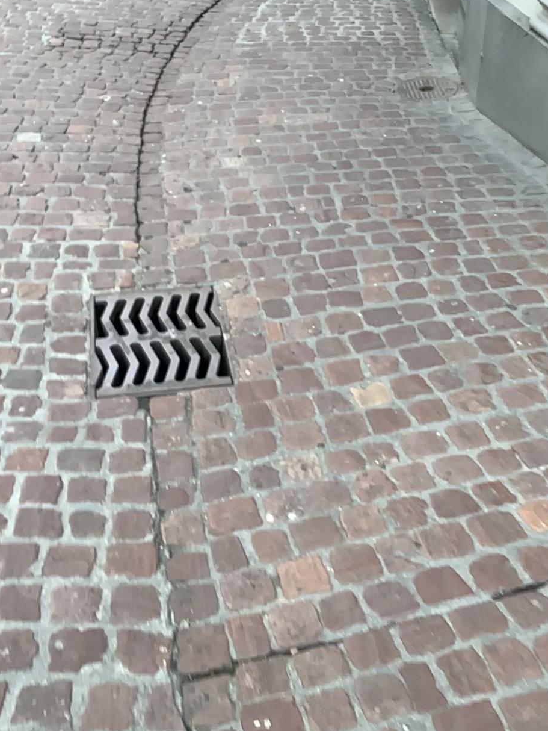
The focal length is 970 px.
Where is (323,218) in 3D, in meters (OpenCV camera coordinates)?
(0.17, -0.49, 3.22)

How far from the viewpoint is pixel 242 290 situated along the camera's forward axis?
113 inches

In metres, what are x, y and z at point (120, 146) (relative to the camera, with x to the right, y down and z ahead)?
(-0.60, -0.86, 3.72)

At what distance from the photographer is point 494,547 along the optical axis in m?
1.99

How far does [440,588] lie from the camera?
1907mm

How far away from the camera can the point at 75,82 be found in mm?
4281

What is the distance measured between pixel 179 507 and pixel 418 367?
0.77 meters

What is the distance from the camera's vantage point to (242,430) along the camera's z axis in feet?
7.67

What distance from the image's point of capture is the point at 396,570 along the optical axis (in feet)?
6.39

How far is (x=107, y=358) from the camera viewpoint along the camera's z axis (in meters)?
2.59

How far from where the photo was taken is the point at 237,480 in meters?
2.19

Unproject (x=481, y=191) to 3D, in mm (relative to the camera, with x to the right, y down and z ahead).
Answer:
(723, -607, 3370)

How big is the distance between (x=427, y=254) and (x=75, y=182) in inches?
51.8

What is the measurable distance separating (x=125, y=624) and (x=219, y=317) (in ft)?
3.66

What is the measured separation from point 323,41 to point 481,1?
3.58ft

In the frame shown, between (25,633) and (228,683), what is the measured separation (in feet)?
1.27

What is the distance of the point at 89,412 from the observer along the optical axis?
2385mm
